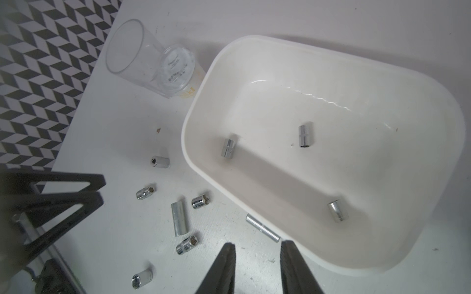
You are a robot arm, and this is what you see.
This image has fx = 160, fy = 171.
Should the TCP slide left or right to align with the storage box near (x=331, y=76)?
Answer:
right
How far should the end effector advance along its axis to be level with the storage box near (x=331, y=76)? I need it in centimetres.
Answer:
~13 cm
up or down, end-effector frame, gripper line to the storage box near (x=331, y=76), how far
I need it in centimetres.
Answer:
up 8 cm
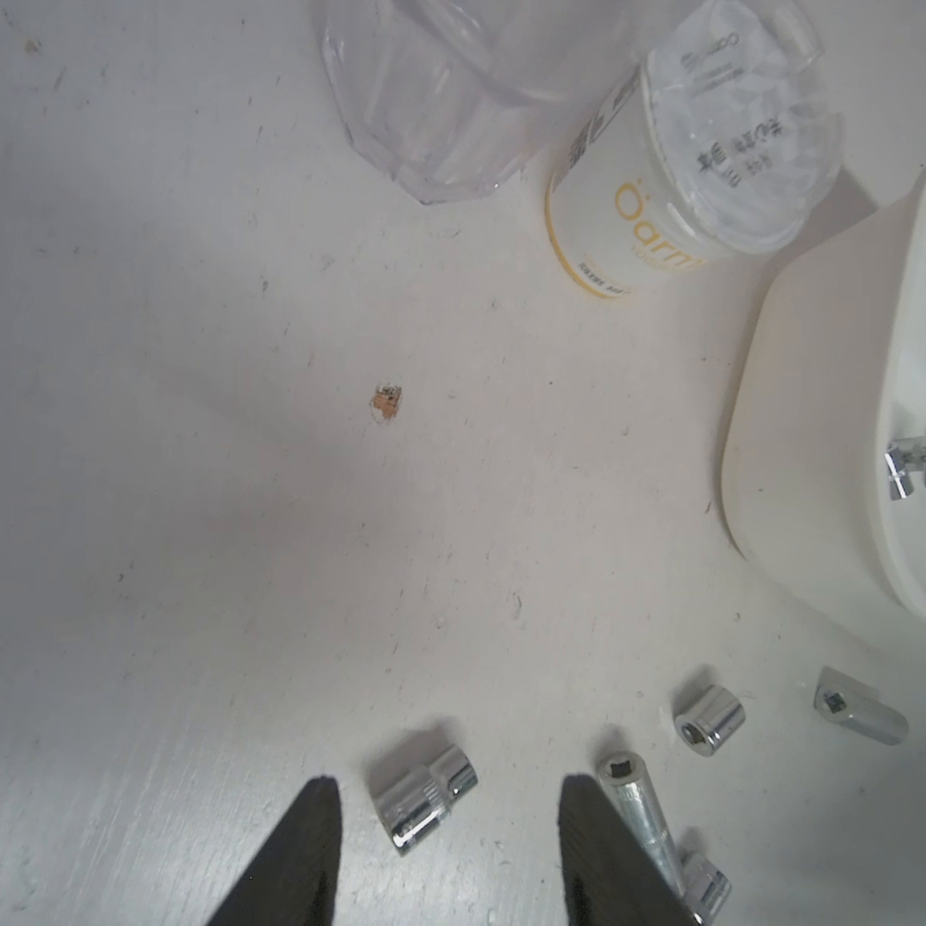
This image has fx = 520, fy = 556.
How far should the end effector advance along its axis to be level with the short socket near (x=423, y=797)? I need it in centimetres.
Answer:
~4 cm
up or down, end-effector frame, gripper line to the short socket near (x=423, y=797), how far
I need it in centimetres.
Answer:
down 7 cm
